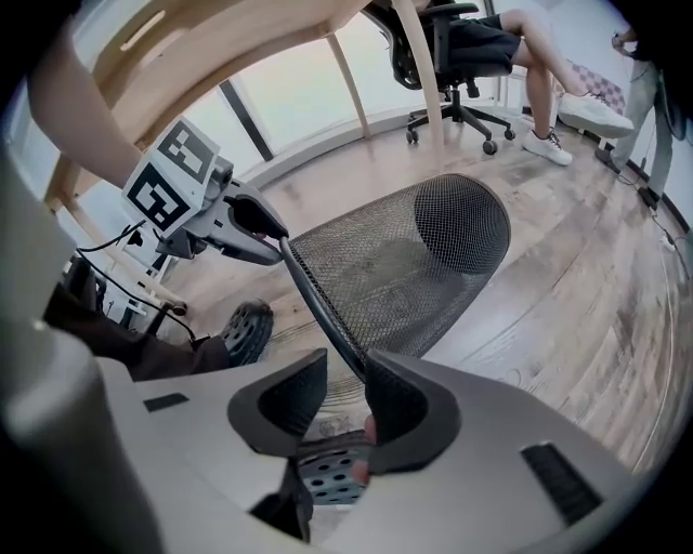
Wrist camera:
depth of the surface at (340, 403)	25 centimeters
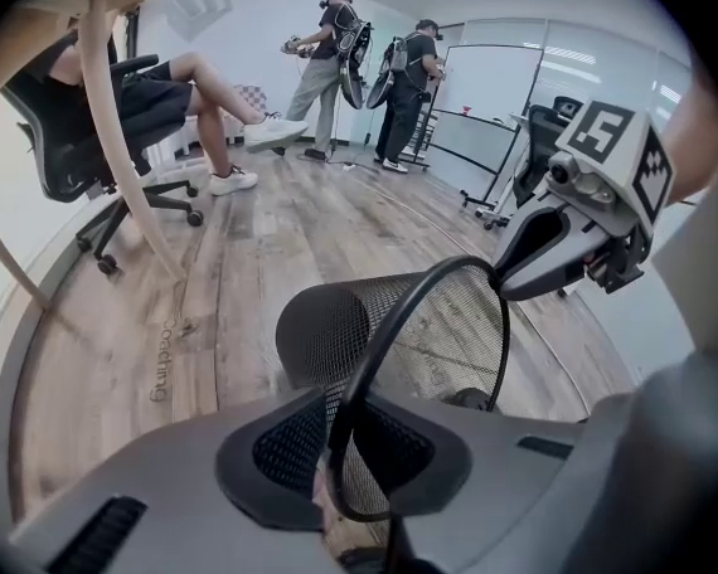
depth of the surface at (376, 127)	264 centimeters
